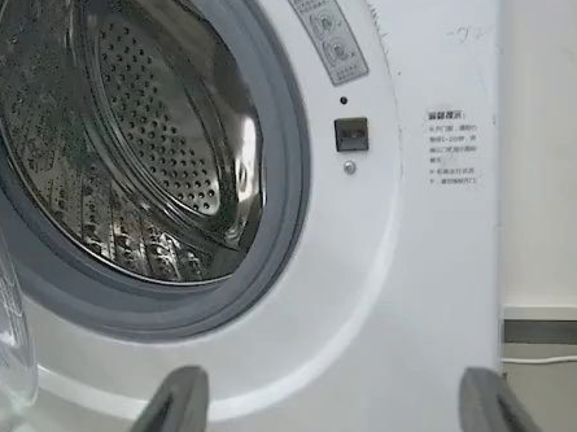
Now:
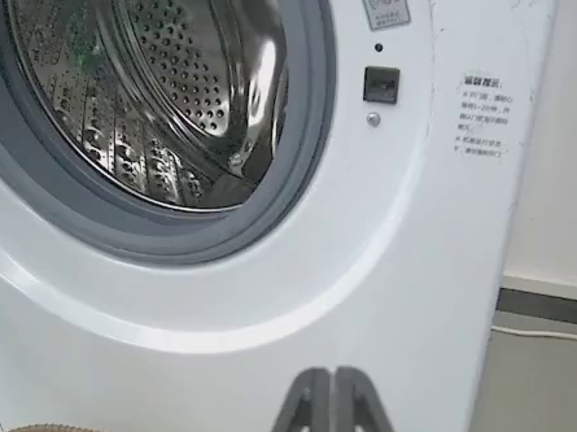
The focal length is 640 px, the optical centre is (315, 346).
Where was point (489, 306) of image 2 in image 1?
[495, 334]
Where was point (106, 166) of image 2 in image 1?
[109, 256]
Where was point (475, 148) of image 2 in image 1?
[449, 178]
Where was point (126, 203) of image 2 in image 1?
[131, 286]
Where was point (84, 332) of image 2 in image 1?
[103, 417]
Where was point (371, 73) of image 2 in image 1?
[340, 125]
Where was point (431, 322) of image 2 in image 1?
[437, 354]
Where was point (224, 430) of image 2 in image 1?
out of view
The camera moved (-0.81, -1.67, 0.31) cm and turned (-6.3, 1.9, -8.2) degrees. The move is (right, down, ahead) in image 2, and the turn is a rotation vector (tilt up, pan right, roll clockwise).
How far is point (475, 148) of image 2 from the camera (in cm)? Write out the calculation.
Match in image 1: (449, 178)
Lens distortion: small
Without the rotation = (449, 178) rotated by (6.3, -1.9, 8.2) degrees = (459, 122)
Disparity in y = 122 - 148 = -26 px
Pixels from centre = 122 - 346 = -224 px
Depth = (focal length * move down - pixels from centre * move ahead) / disparity = (640 * (-1.67) - (-224) * 0.31) / (-26) = (-1068.8 - (-69.44)) / (-26) = -999.36 / (-26) = 38.4 cm
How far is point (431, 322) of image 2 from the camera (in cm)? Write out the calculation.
Match in image 1: (437, 354)
Lens distortion: small
Without the rotation = (437, 354) rotated by (6.3, -1.9, 8.2) degrees = (418, 300)
Disparity in y = 300 - 322 = -22 px
Pixels from centre = 300 - 346 = -46 px
Depth = (focal length * move down - pixels from centre * move ahead) / disparity = (640 * (-1.67) - (-46) * 0.31) / (-22) = (-1068.8 - (-14.26)) / (-22) = -1054.54 / (-22) = 47.9 cm
